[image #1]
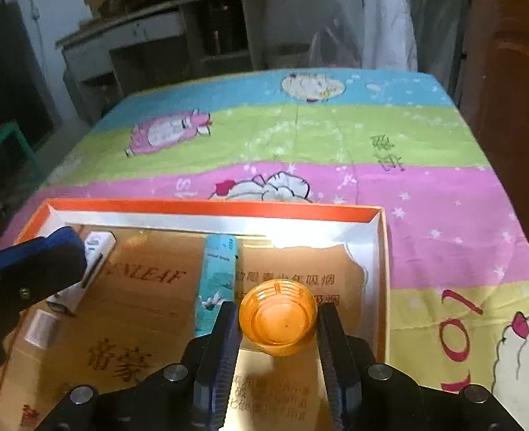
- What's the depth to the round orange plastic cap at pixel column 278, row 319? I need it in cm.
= 11.8
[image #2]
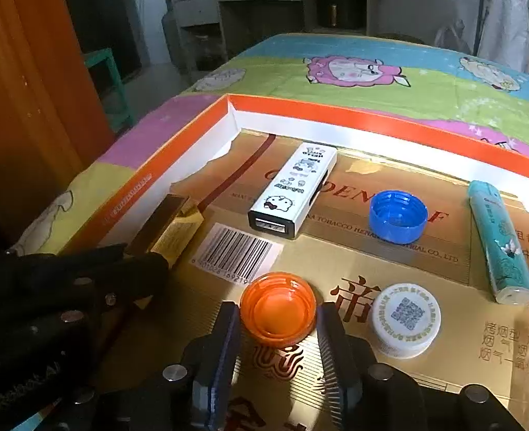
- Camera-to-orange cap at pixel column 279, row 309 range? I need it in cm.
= 12.9
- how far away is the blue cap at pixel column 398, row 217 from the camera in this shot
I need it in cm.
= 15.6
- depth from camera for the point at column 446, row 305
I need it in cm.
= 12.2
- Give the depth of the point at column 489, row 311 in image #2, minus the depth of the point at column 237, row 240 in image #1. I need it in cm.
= -10.9
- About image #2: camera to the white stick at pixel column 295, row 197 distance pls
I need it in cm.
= 16.4
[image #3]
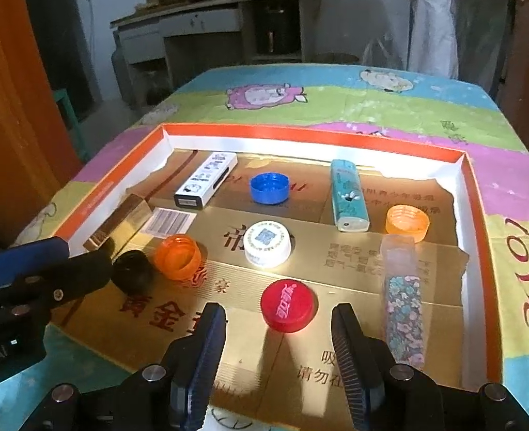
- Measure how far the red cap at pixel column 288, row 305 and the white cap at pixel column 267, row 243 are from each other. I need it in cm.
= 4.5
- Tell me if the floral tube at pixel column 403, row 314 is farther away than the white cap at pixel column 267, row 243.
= No
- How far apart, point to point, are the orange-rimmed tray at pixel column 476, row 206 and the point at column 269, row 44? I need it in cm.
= 170.5
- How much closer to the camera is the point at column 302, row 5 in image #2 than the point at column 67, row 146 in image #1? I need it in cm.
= 59.9
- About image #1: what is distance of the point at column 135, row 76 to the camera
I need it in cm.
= 171.2
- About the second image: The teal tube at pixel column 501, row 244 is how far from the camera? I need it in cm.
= 12.5
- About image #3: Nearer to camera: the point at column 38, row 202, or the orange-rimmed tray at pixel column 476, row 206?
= orange-rimmed tray at pixel column 476, row 206
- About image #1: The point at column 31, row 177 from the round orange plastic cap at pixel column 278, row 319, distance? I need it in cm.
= 208.6
